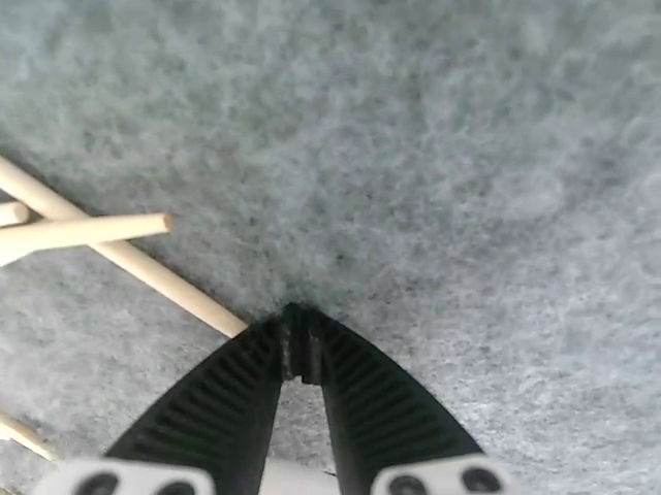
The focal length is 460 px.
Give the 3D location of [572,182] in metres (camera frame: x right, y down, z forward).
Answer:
(0.043, -0.012, 0.086)

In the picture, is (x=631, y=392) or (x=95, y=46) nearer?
(x=95, y=46)

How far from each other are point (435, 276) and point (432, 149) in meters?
0.031

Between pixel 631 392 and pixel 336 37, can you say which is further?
pixel 631 392

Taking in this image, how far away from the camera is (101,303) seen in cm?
12.3

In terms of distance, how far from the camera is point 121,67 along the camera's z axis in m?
0.084

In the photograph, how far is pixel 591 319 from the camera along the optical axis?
0.343 feet

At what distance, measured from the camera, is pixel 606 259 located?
0.311 feet

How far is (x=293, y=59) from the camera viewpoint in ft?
0.259

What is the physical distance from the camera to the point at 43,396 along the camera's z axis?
6.12 inches

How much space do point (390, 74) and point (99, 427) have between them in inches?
6.08

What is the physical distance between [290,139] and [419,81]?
26mm

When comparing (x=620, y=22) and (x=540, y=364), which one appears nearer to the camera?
(x=620, y=22)

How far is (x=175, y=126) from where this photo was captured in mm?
89

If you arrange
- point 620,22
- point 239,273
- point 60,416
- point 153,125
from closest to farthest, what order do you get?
point 620,22 < point 153,125 < point 239,273 < point 60,416

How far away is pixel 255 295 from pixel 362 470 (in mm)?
50

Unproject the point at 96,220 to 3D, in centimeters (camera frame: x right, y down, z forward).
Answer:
(-5.2, -0.6, 9.9)

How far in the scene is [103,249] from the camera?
0.108m

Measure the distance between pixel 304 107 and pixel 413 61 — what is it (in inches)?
0.81

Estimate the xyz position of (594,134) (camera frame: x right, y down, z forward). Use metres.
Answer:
(0.043, -0.019, 0.080)

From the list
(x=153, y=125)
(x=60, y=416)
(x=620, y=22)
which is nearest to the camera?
(x=620, y=22)

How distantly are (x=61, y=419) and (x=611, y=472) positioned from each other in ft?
0.590

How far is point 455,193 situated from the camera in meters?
0.090
